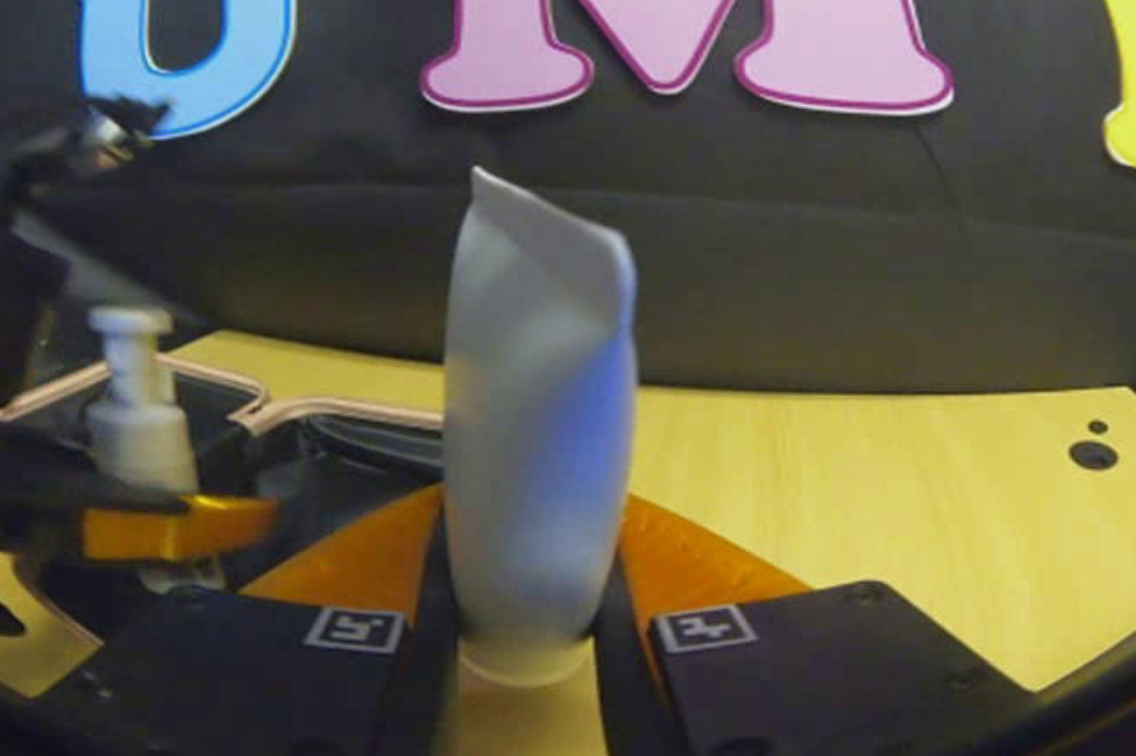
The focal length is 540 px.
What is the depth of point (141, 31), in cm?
35.6
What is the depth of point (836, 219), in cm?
36.0
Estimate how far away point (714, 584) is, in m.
0.085
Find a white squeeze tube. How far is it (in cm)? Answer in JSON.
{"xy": [538, 430], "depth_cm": 7.4}
